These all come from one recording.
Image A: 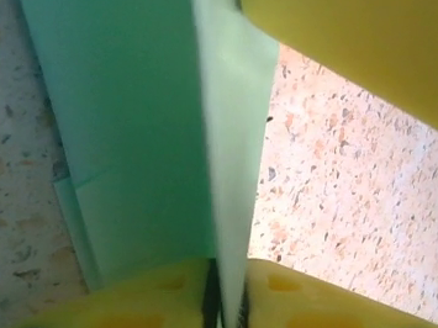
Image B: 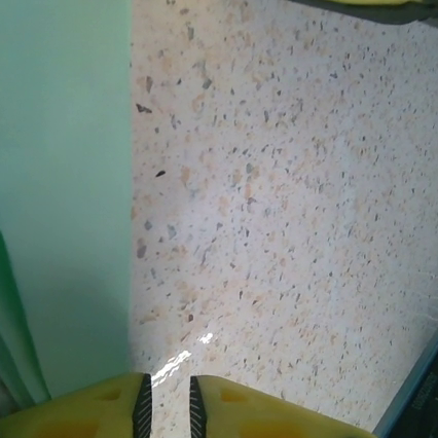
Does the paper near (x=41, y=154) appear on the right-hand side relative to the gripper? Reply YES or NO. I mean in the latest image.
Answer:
NO
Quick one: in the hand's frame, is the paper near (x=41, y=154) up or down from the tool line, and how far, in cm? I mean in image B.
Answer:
up: 5.5 centimetres
